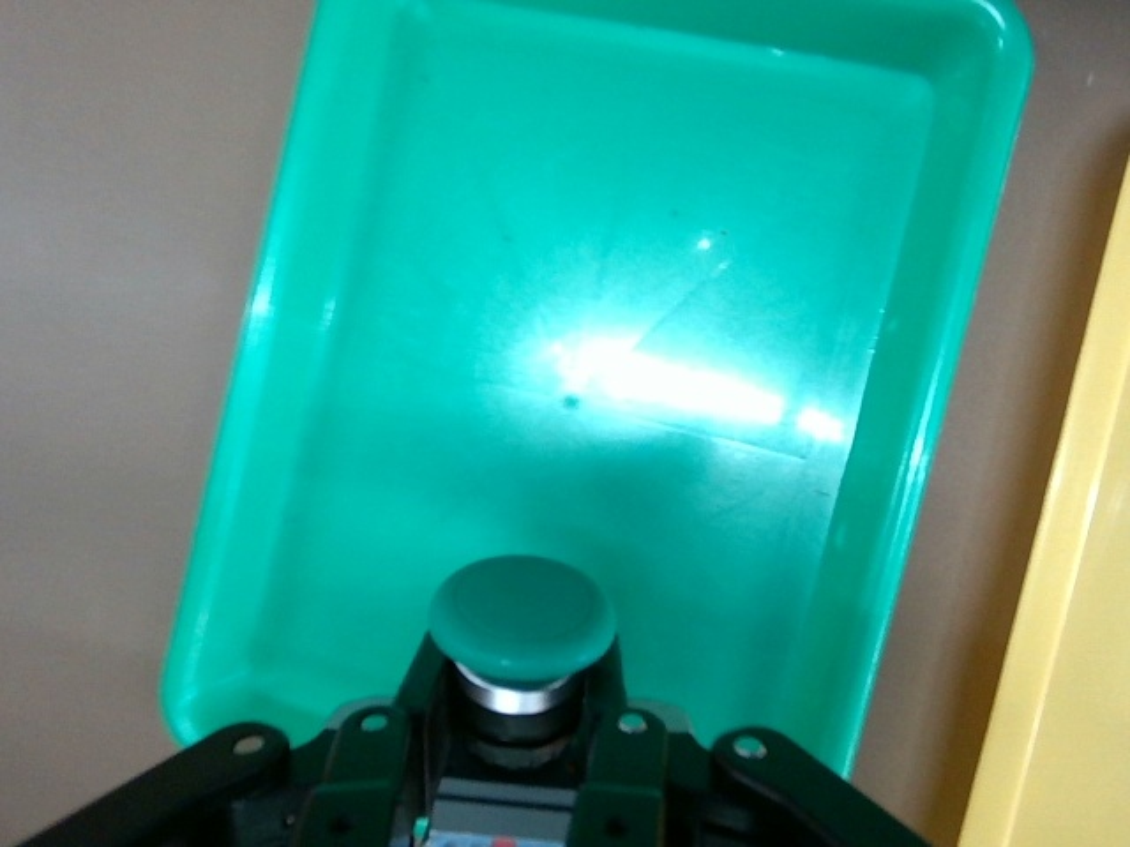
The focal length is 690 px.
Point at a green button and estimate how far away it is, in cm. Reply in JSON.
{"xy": [519, 618], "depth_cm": 13.9}
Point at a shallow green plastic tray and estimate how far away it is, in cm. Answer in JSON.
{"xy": [610, 300], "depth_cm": 26.4}
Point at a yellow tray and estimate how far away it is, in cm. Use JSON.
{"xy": [1053, 775], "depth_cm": 24.3}
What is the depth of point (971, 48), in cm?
23.0
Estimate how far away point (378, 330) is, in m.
0.276
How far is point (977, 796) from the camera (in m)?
0.223
